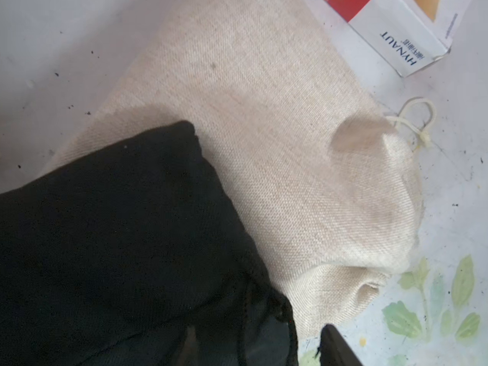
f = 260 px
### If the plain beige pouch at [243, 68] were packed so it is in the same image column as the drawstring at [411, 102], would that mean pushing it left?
No.

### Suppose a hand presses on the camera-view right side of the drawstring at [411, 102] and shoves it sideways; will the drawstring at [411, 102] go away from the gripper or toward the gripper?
Toward the gripper.

